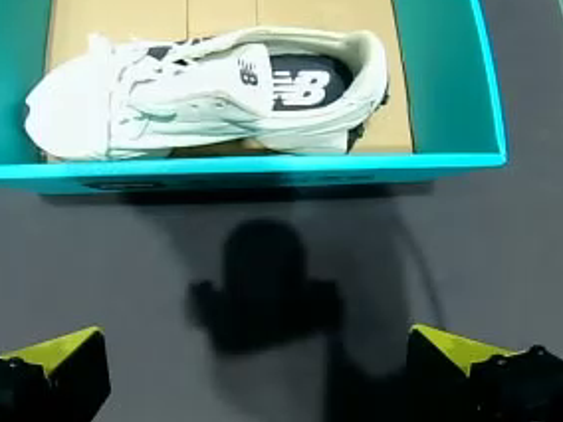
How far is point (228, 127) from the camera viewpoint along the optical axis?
27.4 cm

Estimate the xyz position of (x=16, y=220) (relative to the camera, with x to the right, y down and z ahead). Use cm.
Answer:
(-24.8, 1.3, 34.0)

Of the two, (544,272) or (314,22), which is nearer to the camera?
(314,22)

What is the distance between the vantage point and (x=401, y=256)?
1.275 feet

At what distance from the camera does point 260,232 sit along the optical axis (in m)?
0.371

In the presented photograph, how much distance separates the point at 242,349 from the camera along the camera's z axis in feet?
1.200

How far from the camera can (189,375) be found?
0.358 m

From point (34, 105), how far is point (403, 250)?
350 millimetres

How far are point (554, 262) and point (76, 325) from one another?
0.514 meters

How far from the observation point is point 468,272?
0.399 m

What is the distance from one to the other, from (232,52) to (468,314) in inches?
13.34

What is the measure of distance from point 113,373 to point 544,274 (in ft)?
1.536

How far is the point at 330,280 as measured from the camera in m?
0.378

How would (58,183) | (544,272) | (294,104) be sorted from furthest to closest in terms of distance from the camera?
(544,272) > (294,104) > (58,183)

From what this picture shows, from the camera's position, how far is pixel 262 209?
1.220 feet

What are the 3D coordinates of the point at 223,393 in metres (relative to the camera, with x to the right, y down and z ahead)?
(-0.052, 0.170, 0.362)

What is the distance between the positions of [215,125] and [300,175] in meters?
0.066

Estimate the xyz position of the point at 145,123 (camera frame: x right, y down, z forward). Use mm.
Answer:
(-94, -60, 276)

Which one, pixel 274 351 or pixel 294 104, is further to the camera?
pixel 274 351

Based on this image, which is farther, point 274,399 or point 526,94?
point 526,94

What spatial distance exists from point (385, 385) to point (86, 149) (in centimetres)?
34.5

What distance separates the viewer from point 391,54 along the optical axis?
387 millimetres

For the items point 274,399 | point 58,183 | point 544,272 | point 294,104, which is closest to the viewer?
point 58,183
